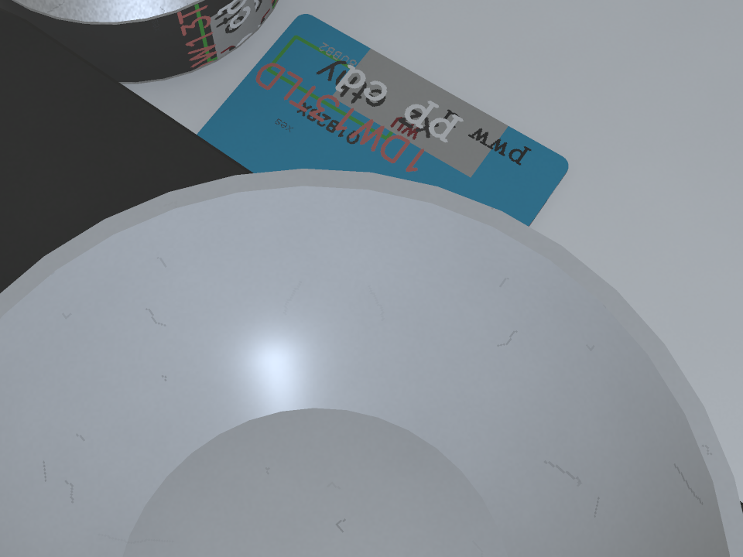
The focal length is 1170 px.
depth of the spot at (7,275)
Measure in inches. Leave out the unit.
8.3

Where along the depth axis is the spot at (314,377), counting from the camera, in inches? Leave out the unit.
7.7

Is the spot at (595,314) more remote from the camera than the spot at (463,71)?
No

